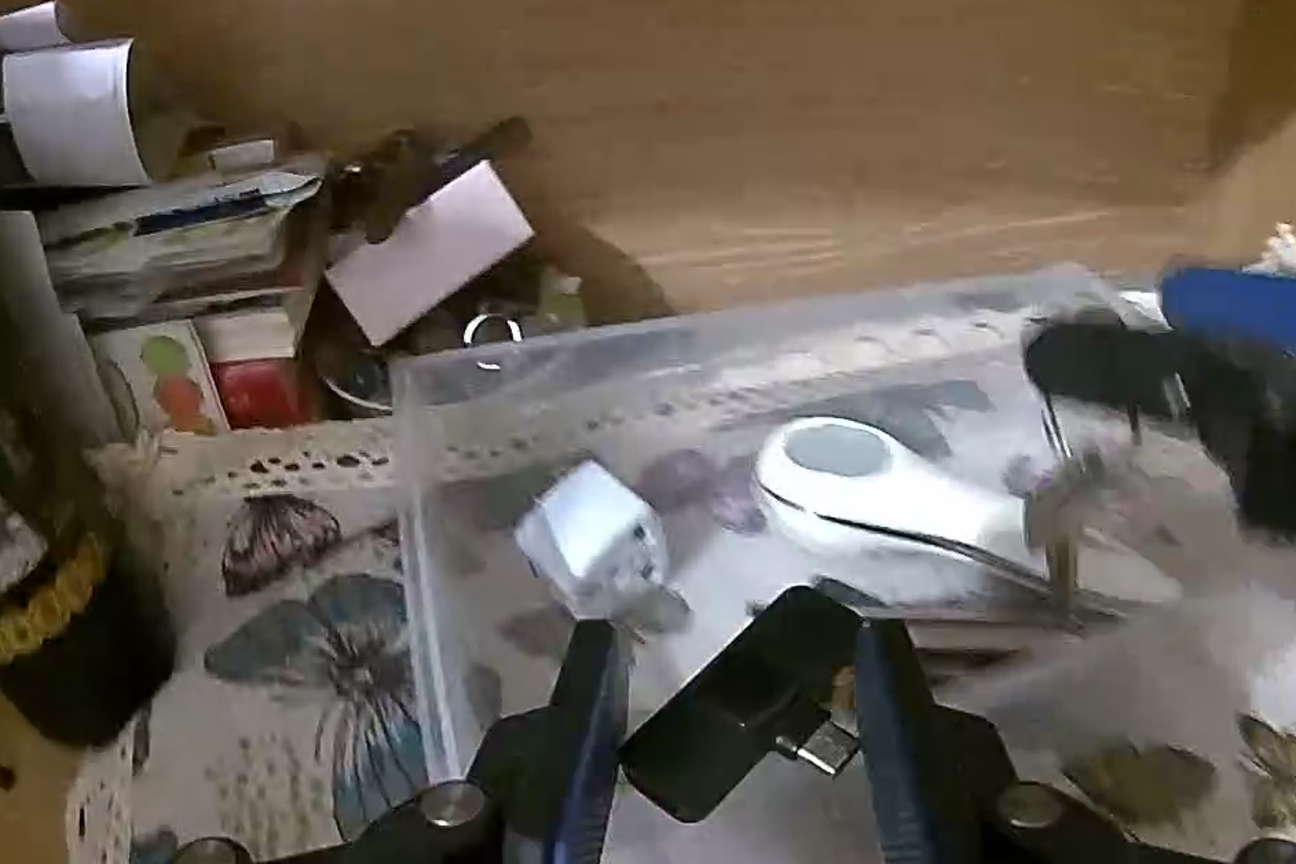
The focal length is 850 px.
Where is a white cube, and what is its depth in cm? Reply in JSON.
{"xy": [595, 535], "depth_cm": 24.2}
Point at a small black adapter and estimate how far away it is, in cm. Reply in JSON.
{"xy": [736, 714], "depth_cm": 12.3}
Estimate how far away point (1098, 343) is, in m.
0.15
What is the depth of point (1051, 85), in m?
0.41
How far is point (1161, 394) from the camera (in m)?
0.14
